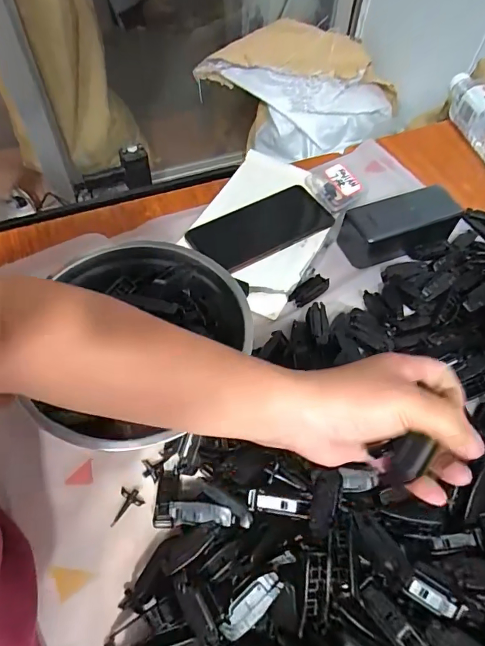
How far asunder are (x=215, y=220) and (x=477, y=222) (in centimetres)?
31.4

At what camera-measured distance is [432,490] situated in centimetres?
26.2

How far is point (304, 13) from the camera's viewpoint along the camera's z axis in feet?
3.891

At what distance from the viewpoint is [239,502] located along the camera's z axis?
326 millimetres

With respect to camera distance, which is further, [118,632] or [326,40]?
[326,40]

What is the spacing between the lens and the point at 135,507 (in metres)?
0.352

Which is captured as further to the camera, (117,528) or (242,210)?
(242,210)

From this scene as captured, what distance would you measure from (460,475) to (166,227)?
396 millimetres

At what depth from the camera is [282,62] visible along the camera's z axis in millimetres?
1007

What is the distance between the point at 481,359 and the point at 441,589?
7.92 inches

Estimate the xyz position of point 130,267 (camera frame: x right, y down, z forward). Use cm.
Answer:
(-11.3, -5.6, 43.6)

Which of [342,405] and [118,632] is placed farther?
[118,632]

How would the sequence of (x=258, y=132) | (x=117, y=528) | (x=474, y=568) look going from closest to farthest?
(x=474, y=568), (x=117, y=528), (x=258, y=132)

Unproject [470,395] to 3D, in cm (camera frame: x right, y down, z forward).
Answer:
(21.8, 6.9, 41.4)

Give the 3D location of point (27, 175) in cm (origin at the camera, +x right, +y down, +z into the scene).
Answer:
(-71.9, -49.4, 144.9)

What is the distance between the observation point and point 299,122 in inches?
41.22

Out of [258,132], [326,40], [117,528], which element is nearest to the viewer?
[117,528]

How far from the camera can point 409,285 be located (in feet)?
1.521

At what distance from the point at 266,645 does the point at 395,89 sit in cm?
113.2

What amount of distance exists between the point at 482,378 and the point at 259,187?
322mm

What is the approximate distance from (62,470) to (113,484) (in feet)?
0.144

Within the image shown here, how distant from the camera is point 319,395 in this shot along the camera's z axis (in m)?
0.252

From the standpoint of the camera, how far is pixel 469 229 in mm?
506
